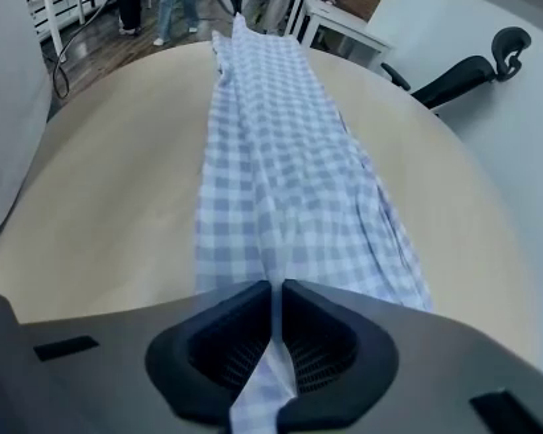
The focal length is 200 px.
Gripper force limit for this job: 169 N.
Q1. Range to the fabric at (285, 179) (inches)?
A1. Looks like 7.5 inches.

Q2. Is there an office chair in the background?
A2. Yes, a black office chair is beyond the table on the right.

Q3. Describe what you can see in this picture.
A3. A dark gripper is holding one end of a pale blue and white checked cloth that stretches across a light, rounded tabletop. Behind the table there is a black office chair on the right, some white furniture, and the legs of people standing on a wood-look floor.

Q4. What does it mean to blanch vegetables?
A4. Boil them briefly, then cool them in ice water.

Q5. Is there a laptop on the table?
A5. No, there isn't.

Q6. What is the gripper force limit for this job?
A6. 169 N

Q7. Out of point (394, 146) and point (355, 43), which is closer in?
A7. Point (394, 146) is closer to the camera.

